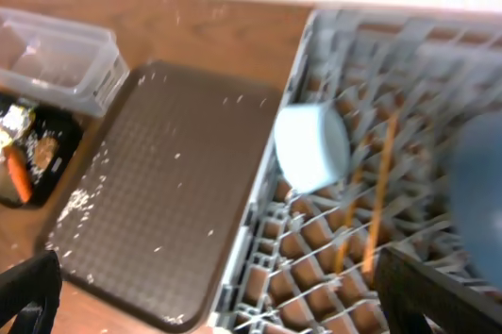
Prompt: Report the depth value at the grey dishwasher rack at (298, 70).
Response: 43.5 centimeters

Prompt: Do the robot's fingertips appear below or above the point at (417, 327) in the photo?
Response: above

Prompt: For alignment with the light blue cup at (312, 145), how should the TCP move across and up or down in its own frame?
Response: 10.4 centimeters right, then 5.6 centimeters down

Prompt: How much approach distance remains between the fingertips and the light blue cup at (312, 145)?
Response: 25.4 centimeters

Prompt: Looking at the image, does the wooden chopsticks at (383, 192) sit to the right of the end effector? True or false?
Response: true

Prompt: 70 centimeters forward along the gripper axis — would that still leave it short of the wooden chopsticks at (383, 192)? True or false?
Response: false

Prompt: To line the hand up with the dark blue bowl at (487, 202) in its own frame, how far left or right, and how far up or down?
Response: 24.3 centimeters right, then 7.7 centimeters down

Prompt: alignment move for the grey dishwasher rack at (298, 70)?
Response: 11.0 centimeters right, then 1.0 centimeters up

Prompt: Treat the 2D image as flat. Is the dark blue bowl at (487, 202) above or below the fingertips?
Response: above

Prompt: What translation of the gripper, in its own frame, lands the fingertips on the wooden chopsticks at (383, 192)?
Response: 22.3 centimeters right, then 14.0 centimeters down, then 29.3 centimeters forward

